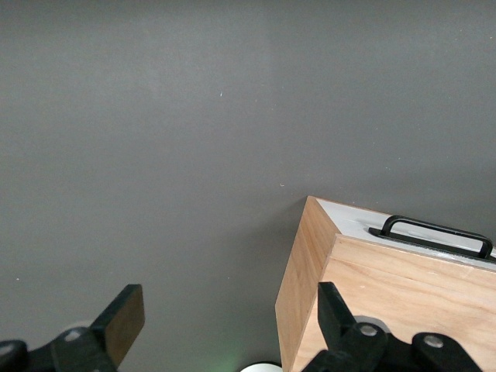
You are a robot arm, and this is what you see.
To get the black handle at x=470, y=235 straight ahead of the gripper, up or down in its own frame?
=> down
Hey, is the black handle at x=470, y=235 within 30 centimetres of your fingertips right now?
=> no
